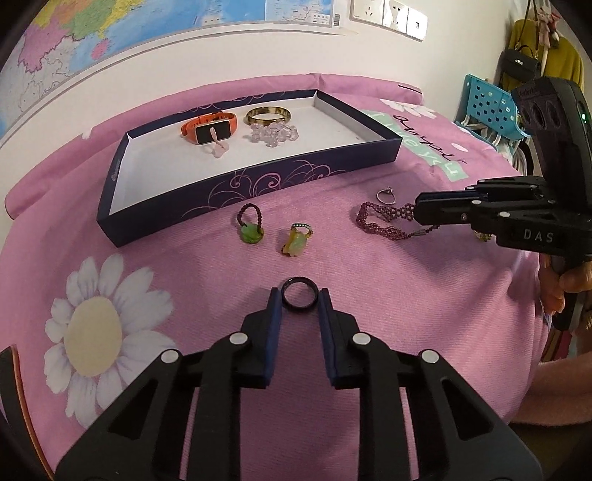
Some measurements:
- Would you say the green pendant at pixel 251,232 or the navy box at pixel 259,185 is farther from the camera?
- the navy box
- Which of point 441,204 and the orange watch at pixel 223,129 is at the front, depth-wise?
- point 441,204
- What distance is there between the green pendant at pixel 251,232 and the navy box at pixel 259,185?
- 0.044 metres
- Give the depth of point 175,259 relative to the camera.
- 0.140 metres
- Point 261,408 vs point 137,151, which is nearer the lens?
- point 261,408
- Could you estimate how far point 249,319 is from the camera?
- 0.096 metres
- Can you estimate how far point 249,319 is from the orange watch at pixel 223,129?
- 0.222 metres
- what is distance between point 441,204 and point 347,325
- 0.109 metres
